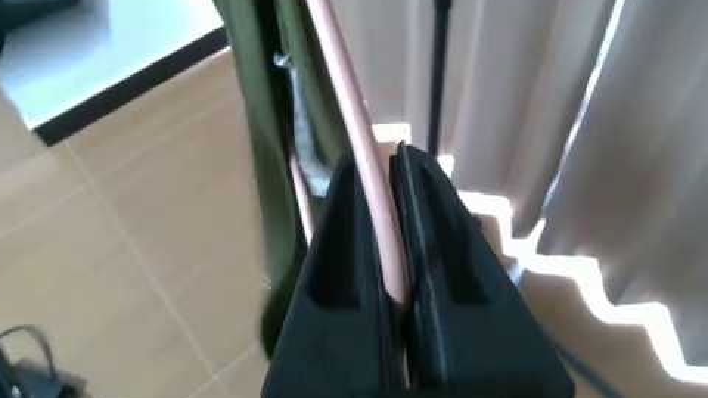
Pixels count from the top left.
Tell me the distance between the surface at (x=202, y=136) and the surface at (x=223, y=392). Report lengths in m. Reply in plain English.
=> ~0.81m
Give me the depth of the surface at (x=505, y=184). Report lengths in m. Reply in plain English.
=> About 1.05m.
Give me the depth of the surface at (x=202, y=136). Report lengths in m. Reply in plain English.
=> I'd estimate 1.56m.
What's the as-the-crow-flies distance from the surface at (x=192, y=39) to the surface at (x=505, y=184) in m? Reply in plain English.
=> approx 1.30m
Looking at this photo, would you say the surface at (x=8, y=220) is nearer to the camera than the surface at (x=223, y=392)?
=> no
